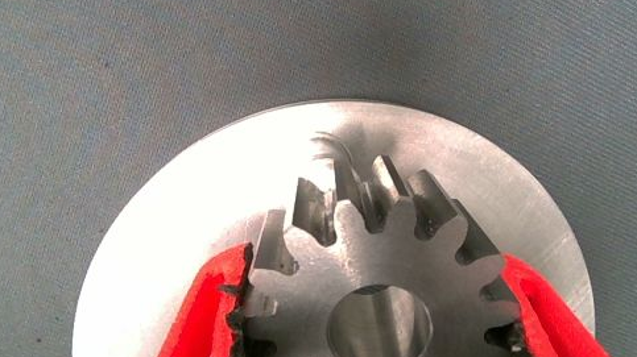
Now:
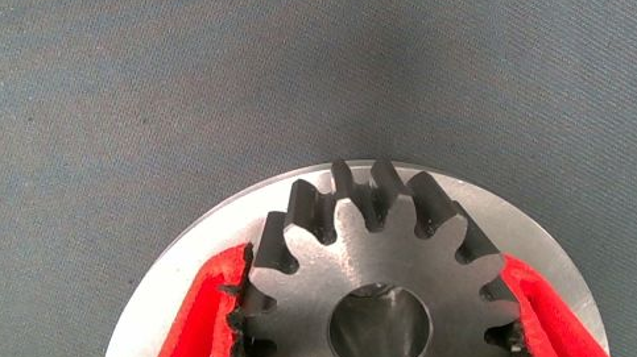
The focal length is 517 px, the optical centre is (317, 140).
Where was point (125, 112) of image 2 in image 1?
[87, 56]
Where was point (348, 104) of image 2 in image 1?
[314, 41]
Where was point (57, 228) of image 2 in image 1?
[24, 178]
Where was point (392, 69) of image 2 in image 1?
[357, 3]
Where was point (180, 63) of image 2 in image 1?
[139, 4]
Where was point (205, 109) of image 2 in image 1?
[167, 51]
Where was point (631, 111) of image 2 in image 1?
[607, 40]
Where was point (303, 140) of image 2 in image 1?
[270, 79]
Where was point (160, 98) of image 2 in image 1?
[121, 40]
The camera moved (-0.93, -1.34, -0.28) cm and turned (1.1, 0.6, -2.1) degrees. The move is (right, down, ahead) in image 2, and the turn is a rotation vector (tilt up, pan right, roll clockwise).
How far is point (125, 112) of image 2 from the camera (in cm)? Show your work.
In image 1: (87, 56)
Lens distortion: small
With the camera's turn undone = (87, 56) rotated by (-1.1, -0.6, 2.1) degrees = (84, 57)
Disparity in y = 57 - 112 = -55 px
Pixels from centre = 57 - 140 = -83 px
Depth = (focal length × move down - pixels from centre × move ahead) / disparity = (517 × (-1.34) - (-83) × (-0.28)) / (-55) = (-692.78 - 23.24) / (-55) = -716.02 / (-55) = 13.0 cm
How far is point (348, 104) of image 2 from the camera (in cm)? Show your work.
In image 1: (314, 41)
Lens distortion: small
With the camera's turn undone = (314, 41) rotated by (-1.1, -0.6, 2.1) degrees = (312, 51)
Disparity in y = 51 - 104 = -53 px
Pixels from centre = 51 - 140 = -89 px
Depth = (focal length × move down - pixels from centre × move ahead) / disparity = (517 × (-1.34) - (-89) × (-0.28)) / (-53) = (-692.78 - 24.92) / (-53) = -717.7 / (-53) = 13.5 cm
